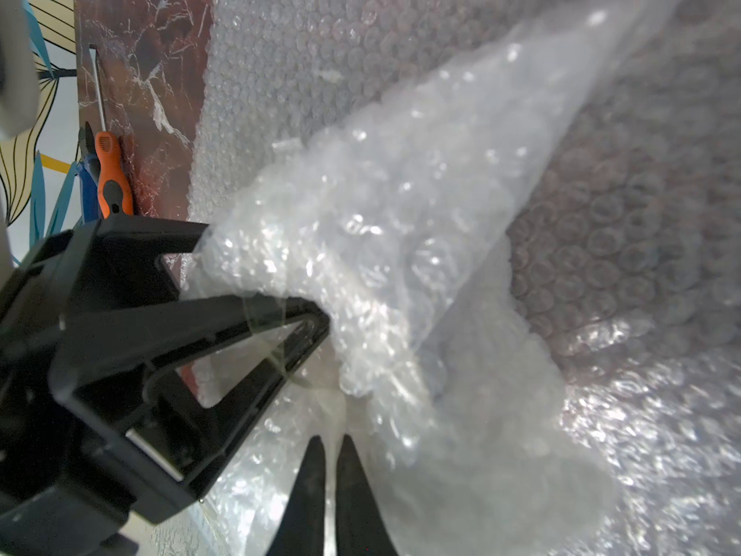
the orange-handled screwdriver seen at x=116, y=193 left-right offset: 23.0 centimetres to the left
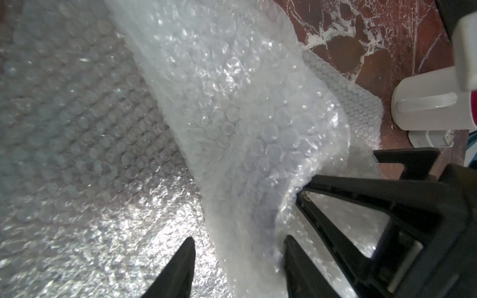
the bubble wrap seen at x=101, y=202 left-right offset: 10.4 centimetres to the left
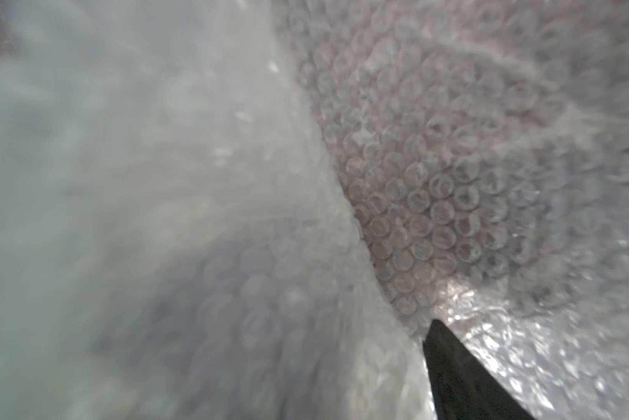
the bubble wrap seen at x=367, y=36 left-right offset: 1.4 centimetres to the right
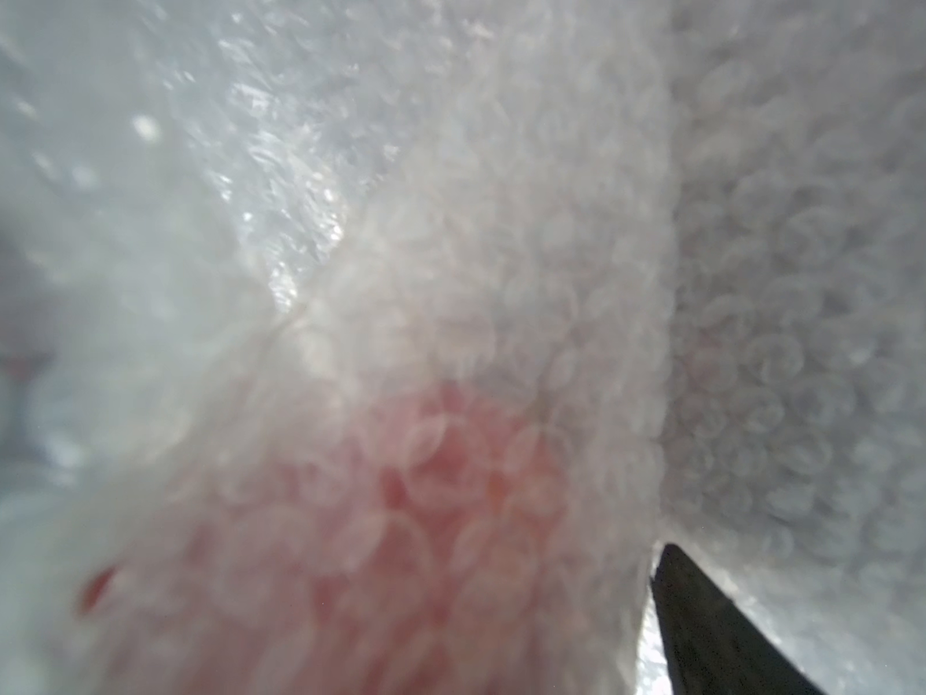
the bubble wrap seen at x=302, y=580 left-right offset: 4.3 centimetres to the left
